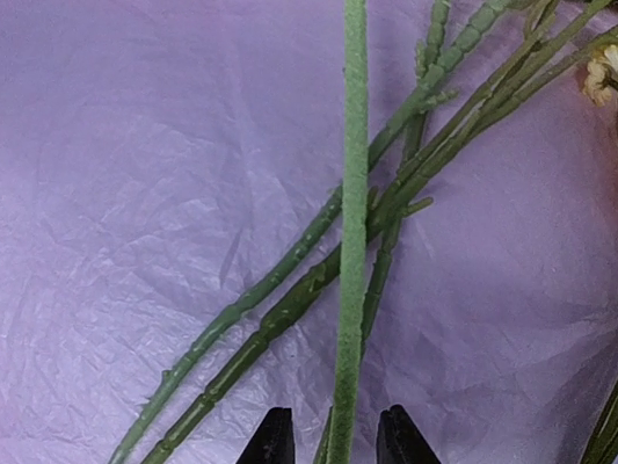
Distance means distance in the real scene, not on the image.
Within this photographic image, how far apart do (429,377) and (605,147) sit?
101 millimetres

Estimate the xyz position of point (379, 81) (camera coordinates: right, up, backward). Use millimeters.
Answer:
(23, 49, -121)

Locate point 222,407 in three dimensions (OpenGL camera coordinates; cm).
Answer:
(-2.9, -5.7, -11.9)

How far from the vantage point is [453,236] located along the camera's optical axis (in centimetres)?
11.5

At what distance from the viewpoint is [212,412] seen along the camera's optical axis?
11.9 cm

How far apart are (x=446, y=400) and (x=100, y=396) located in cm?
12.1

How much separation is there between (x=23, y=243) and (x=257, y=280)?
10.1 cm

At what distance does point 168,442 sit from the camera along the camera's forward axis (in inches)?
4.67

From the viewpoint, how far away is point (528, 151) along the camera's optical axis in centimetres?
11.4

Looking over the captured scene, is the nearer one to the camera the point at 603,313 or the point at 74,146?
the point at 603,313

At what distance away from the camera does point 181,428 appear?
11.9cm

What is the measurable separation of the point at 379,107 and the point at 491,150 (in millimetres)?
39

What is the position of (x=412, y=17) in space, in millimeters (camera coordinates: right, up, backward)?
(36, 75, -122)

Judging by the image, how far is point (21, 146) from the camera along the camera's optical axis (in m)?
0.135

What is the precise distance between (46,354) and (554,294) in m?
0.185

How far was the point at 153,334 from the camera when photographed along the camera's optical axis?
12.3cm

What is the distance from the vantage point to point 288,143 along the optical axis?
122mm

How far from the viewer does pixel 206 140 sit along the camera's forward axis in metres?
0.125

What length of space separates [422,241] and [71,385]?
0.138 metres
